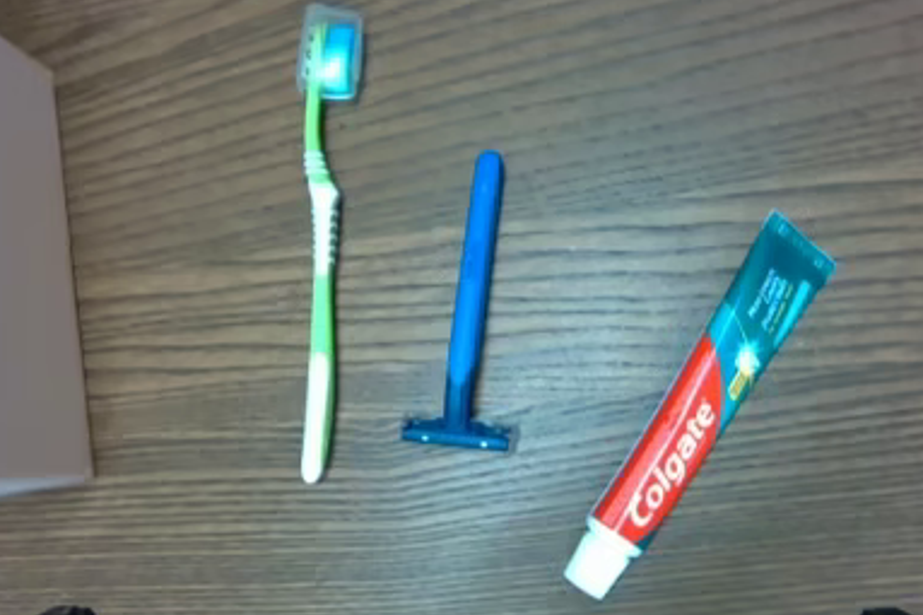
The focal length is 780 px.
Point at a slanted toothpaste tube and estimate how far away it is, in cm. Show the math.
Location: (700, 408)
Endpoints: (591, 594), (805, 236)
Size in the image = √((805 - 591)² + (594 - 236)²) = 417 px
True size ≈ 14.5 cm
Distance = focal length · true size / size in the image = 780 · 14.5 / 417 = 27.1 cm
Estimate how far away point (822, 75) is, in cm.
28.9
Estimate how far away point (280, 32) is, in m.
0.333
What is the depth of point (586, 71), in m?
0.306
